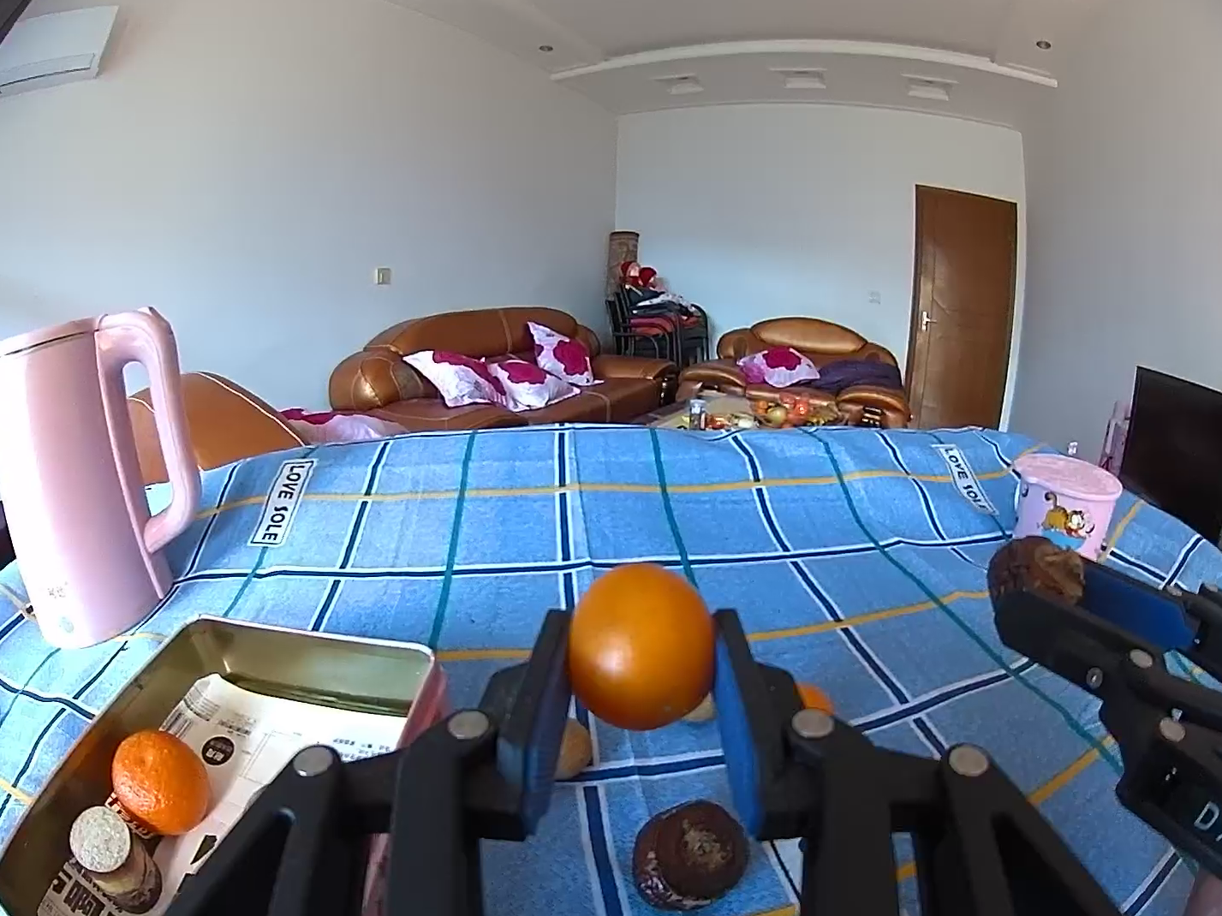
To slide the blue checked cloth @ (849, 555) away from the centre of the photo, which side of it should I push, left or right? left
Does moving the blue checked cloth @ (849, 555) to the image centre require decreasing its x-coordinate? yes
